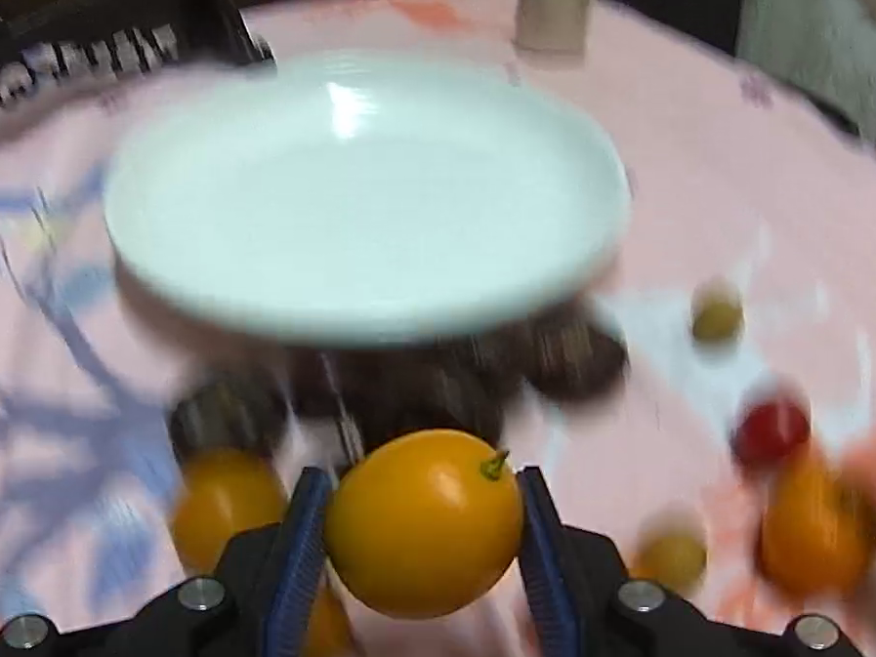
[INFO] deeper of the white plate at (365, 203) and the pale jar at (551, 3): the pale jar
[INFO] the smooth orange-yellow fruit at (424, 525) z distance from camera: 95 millimeters
[INFO] width across the smooth orange-yellow fruit at (424, 525): 37 millimeters
